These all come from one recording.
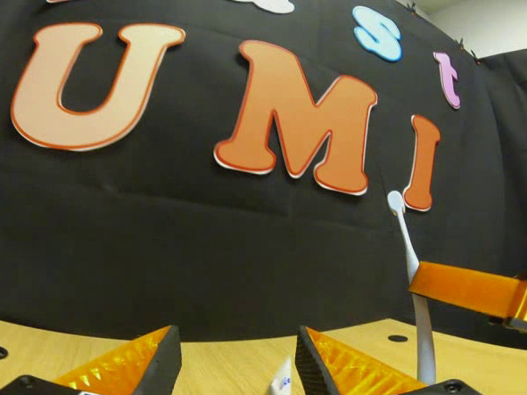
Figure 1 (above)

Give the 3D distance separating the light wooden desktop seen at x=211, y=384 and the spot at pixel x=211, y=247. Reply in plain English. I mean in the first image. They're about 269 mm apart.
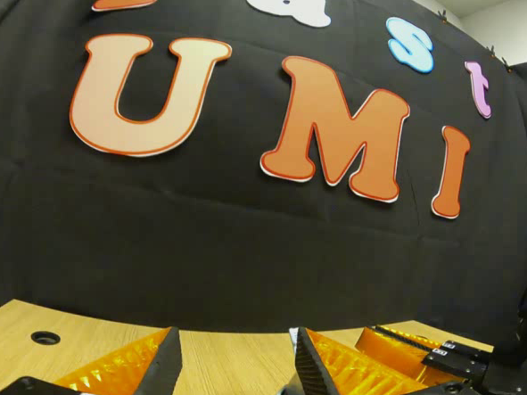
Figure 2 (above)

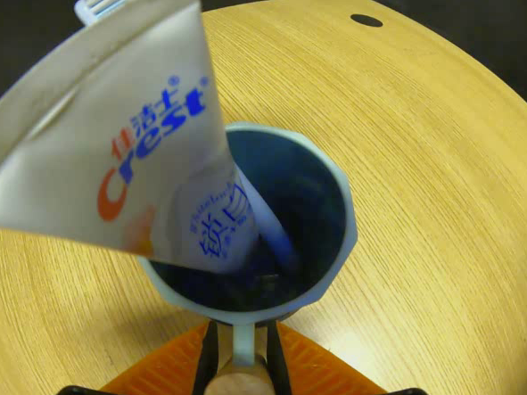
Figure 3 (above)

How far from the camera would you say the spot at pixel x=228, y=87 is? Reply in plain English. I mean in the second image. That's 524 mm.
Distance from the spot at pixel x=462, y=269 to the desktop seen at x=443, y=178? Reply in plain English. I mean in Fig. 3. About 104 mm.
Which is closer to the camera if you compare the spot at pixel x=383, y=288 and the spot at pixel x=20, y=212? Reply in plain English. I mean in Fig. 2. Closer: the spot at pixel x=20, y=212
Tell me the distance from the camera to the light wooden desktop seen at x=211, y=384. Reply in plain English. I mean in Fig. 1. 339 mm from the camera.
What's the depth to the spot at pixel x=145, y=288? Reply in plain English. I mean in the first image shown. Close to 442 mm.
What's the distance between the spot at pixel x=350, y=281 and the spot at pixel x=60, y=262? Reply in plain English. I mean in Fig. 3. ~258 mm
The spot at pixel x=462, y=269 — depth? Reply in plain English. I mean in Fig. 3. Somewhere near 208 mm.
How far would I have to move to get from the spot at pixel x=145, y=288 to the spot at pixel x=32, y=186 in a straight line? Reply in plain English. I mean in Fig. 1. About 282 mm, straight-line.
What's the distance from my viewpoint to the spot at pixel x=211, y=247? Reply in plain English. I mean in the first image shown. 493 mm or so.
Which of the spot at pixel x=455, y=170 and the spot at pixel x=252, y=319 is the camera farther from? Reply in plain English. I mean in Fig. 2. That's the spot at pixel x=455, y=170.
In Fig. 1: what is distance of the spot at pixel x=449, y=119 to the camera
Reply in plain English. That's 872 mm.
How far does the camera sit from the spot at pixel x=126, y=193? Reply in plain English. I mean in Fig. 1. Its depth is about 427 mm.
